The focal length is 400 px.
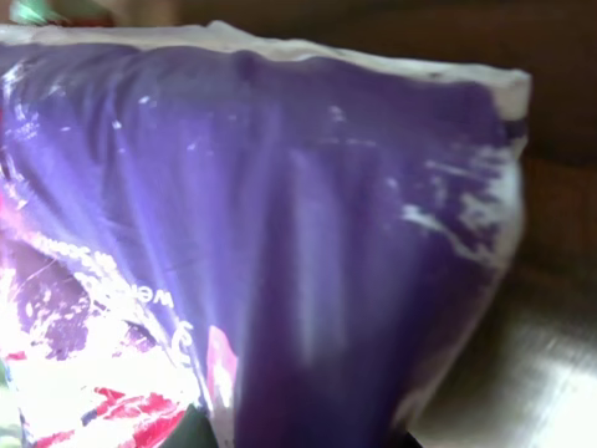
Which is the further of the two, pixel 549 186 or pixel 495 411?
pixel 495 411

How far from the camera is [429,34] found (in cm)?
7.4

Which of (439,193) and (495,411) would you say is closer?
(439,193)

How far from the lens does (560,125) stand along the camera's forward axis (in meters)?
0.07

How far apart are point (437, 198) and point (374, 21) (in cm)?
3.8

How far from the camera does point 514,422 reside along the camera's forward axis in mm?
90

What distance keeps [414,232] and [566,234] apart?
0.082 ft

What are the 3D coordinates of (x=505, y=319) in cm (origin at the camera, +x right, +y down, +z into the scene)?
(4.1, 1.9, 8.3)

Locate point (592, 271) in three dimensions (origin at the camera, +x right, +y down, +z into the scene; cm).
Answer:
(4.9, 0.8, 6.9)

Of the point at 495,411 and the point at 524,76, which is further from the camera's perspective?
the point at 495,411

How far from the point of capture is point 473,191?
70mm

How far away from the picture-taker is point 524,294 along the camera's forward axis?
0.259ft

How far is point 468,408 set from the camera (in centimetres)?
9.7

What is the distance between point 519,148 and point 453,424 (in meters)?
0.07

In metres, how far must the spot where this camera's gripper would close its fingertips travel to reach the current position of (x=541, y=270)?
0.06

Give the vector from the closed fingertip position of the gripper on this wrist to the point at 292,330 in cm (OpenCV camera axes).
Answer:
(0.5, -1.5, -2.2)

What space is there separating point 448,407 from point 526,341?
31 mm

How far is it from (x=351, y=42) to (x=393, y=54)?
1.1 centimetres

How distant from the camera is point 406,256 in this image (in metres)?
0.07

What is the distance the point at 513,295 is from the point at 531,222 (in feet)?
0.05

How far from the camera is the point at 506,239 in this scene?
74 mm

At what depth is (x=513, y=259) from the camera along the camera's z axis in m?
0.08

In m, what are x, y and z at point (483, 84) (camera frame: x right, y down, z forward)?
(0.032, -0.024, 0.071)
